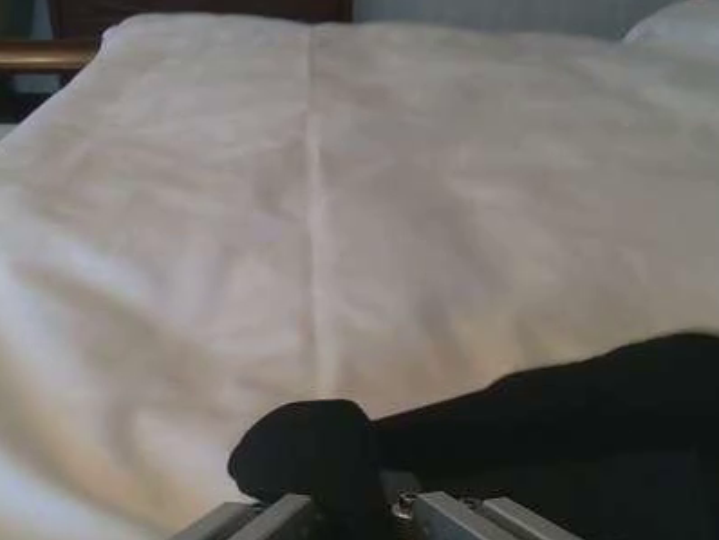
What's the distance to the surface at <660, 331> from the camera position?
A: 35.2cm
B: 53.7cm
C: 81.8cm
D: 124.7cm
A
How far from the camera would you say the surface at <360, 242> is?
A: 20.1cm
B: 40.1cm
B
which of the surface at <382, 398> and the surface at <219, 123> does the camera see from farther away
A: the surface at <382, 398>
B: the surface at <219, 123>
B
